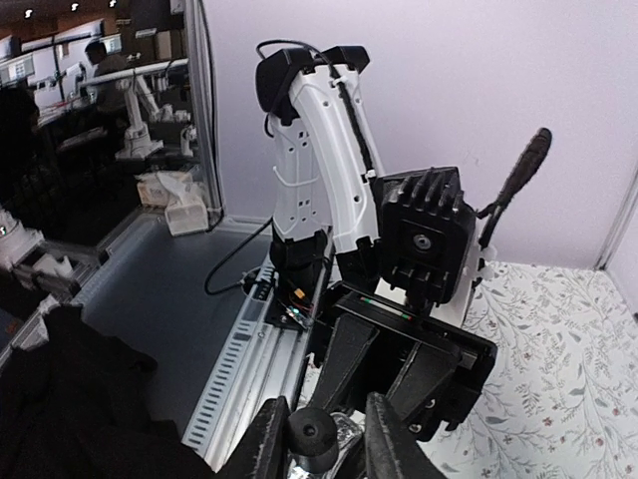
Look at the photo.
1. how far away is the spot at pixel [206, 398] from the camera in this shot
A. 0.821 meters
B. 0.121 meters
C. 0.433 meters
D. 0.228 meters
C
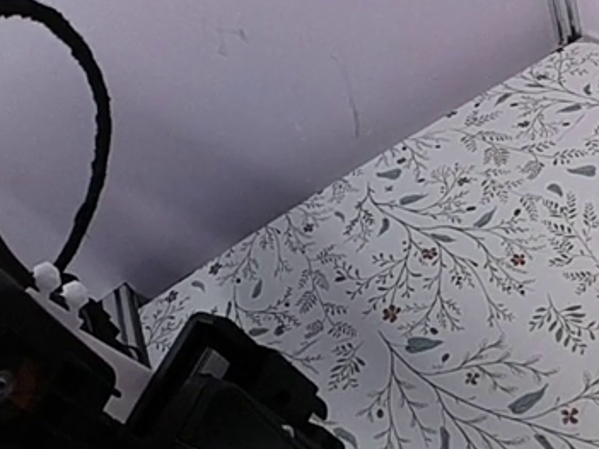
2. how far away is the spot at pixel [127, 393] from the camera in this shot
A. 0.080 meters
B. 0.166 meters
B
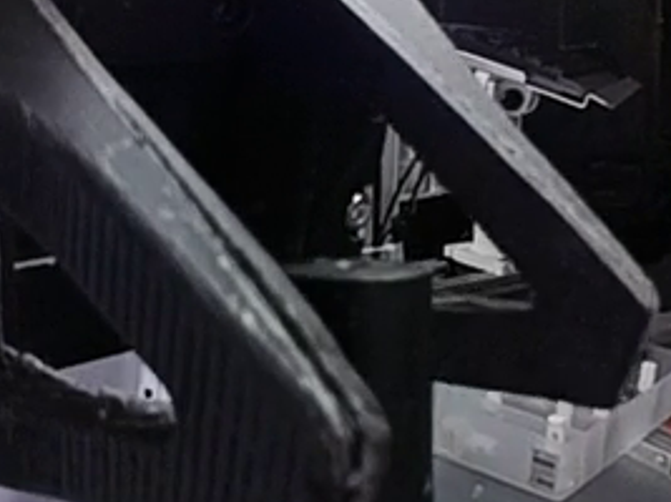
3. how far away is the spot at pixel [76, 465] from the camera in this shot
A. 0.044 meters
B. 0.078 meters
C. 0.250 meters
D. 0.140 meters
B
